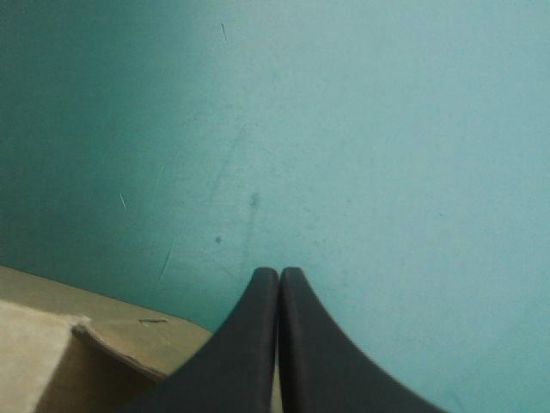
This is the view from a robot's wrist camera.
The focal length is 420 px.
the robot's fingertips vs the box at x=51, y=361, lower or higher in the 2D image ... Higher.
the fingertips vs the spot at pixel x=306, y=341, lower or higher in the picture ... Higher.
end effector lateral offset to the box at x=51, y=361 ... Left 6.4 cm.
